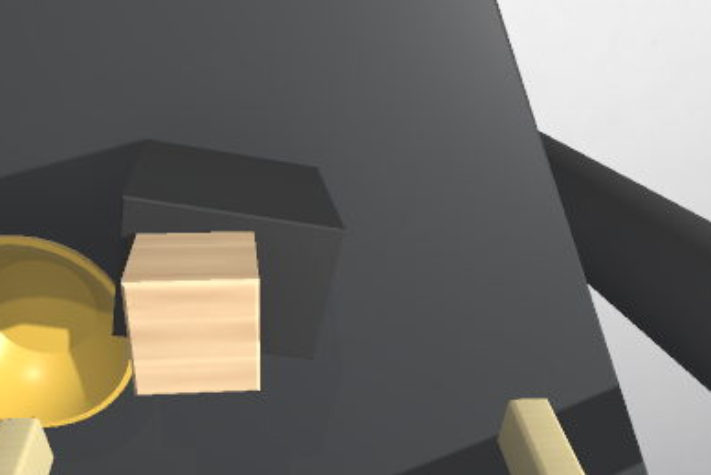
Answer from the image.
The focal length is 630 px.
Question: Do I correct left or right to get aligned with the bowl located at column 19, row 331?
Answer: Left.

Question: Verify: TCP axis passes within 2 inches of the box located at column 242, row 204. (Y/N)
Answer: Y.

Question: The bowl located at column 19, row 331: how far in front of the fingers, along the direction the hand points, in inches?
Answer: Around 7.2 inches.

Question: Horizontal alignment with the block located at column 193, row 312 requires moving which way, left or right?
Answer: Left.

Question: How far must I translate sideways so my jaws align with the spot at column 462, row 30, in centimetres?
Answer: 8.9 centimetres right.

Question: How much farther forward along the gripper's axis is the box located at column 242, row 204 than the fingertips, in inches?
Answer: Around 5.3 inches.

